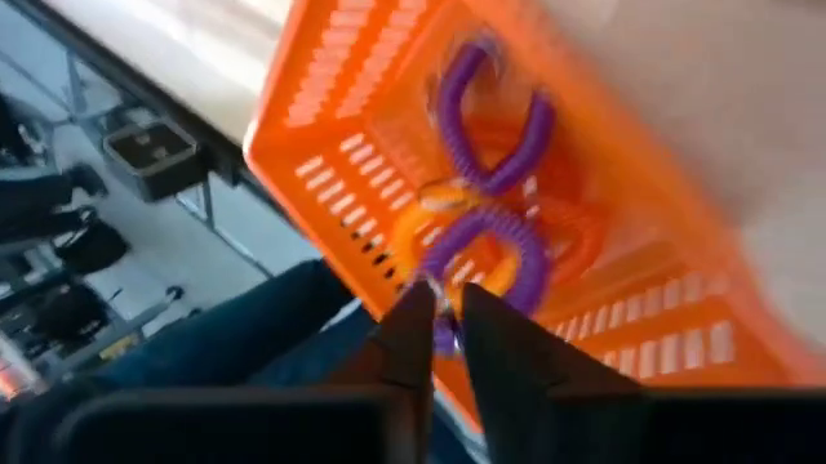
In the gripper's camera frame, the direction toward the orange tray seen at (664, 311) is down.
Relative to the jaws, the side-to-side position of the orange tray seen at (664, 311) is 0.07 m to the right.
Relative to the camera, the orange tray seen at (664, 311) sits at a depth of 0.14 m.
